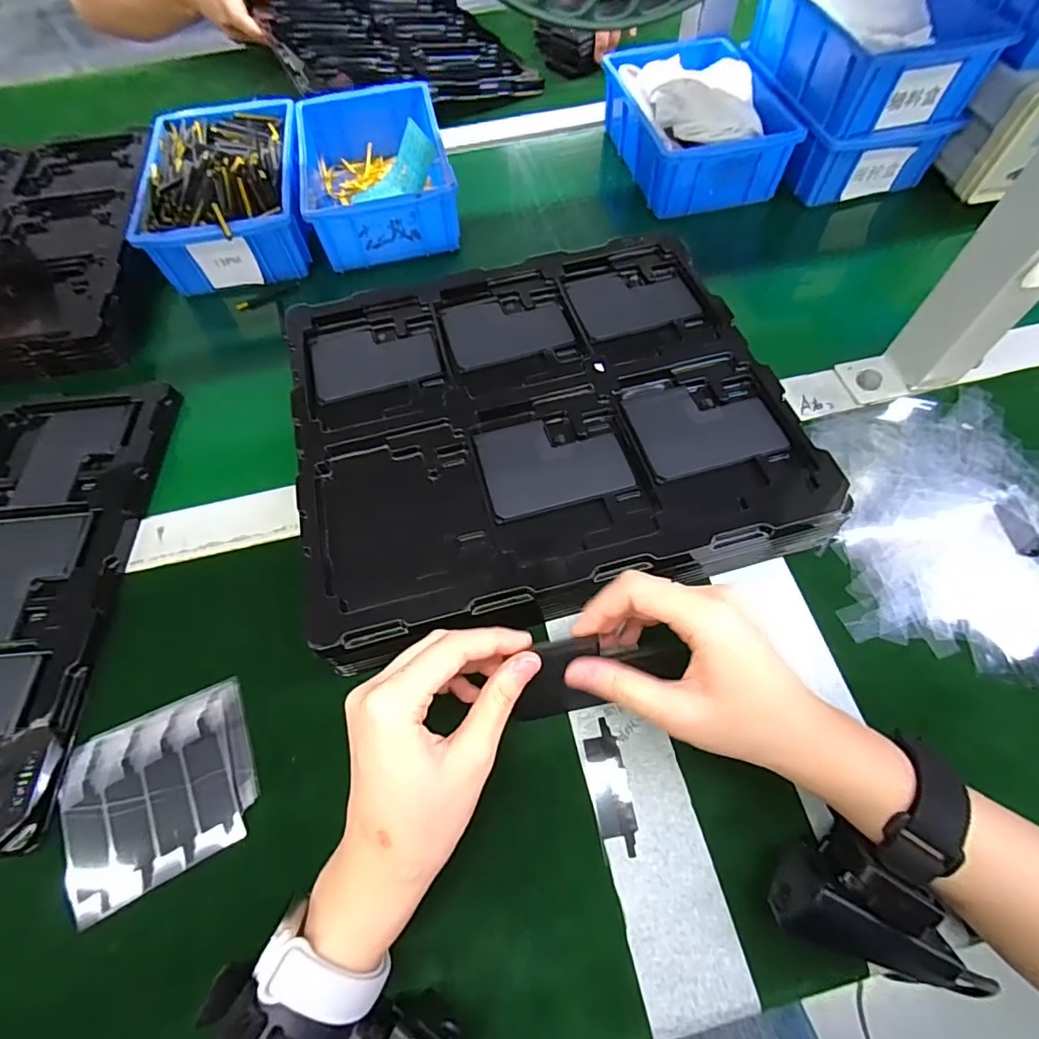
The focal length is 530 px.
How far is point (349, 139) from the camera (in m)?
0.494
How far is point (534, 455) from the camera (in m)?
0.350
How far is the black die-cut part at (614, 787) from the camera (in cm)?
28.7
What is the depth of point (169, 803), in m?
0.290
